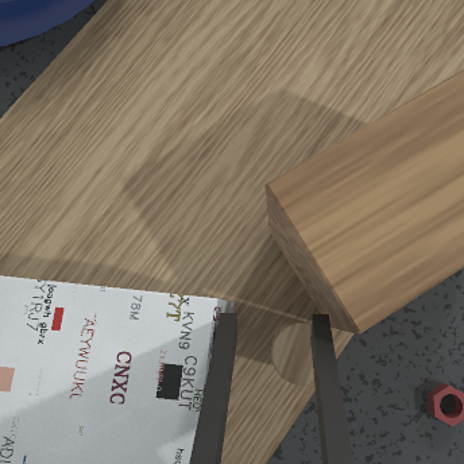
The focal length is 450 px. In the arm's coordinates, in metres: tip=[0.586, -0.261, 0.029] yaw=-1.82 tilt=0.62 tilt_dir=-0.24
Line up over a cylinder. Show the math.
Cylinder: at (293, 352)
Going straight down, the gripper lands at: (274, 321)
Gap right in the picture ≈ 0.008 m
Gap up in the picture ≈ -0.011 m
Picture right, in the arm's axes = (cos(yaw), sin(yaw)) = (cos(-1.82), sin(-1.82)) = (-0.247, -0.969)
Picture up, in the arm's axes = (-sin(yaw), cos(yaw)) = (0.969, -0.247)
Move = gap right · picture right + gap up · picture up = 0.008 · (-0.247, -0.969) + (-0.011) · (0.969, -0.247) = (-0.013, -0.005) m
Goal = tip + move = (0.586, -0.261) + (-0.013, -0.005) = (0.573, -0.266) m
Distance to move = √((-0.013)² + (-0.005)²) = 0.014 m
Lined up to begin with (within 0.02 m)? 0.014 < 0.02, so yes
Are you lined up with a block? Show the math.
Block: at (416, 196)
Going straight down, the gripper lands at: (274, 321)
Gap right in the picture ≈ 0.047 m
Gap up in the picture ≈ 0.043 m
Picture right, in the arm's axes = (cos(yaw), sin(yaw)) = (cos(-1.82), sin(-1.82)) = (-0.247, -0.969)
Picture up, in the arm's axes = (-sin(yaw), cos(yaw)) = (0.969, -0.247)
Move = gap right · picture right + gap up · picture up = 0.047 · (-0.247, -0.969) + 0.043 · (0.969, -0.247) = (0.030, -0.056) m
Goal = tip + move = (0.586, -0.261) + (0.030, -0.056) = (0.616, -0.317) m
Distance to move = √(0.030² + (-0.056)²) = 0.064 m
Lined up (within 0.02 m)? 0.064 ≥ 0.02, so no
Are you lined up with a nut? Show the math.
Nut: at (459, 408)
Going straight down, the gripper lands at: (274, 321)
Gap right in the picture ≈ 0.089 m
Gap up in the picture ≈ -0.039 m
Picture right, in the arm's axes = (cos(yaw), sin(yaw)) = (cos(-1.82), sin(-1.82)) = (-0.247, -0.969)
Picture up, in the arm's axes = (-sin(yaw), cos(yaw)) = (0.969, -0.247)
Move = gap right · picture right + gap up · picture up = 0.089 · (-0.247, -0.969) + (-0.039) · (0.969, -0.247) = (-0.060, -0.077) m
Goal = tip + move = (0.586, -0.261) + (-0.060, -0.077) = (0.526, -0.338) m
Distance to move = √((-0.060)² + (-0.077)²) = 0.098 m
Lined up (within 0.02 m)? 0.098 ≥ 0.02, so no
